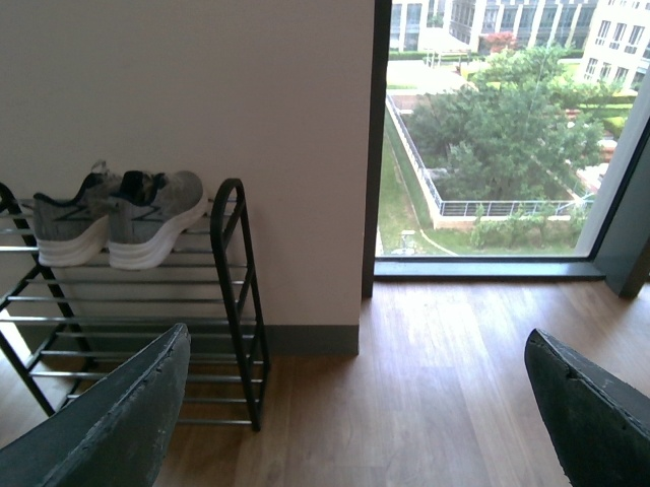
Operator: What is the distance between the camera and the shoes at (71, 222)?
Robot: Approx. 0.558 m
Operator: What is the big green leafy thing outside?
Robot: A tree
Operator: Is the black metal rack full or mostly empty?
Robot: The rack is mostly empty.
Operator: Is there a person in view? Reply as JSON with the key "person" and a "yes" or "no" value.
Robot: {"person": "no"}
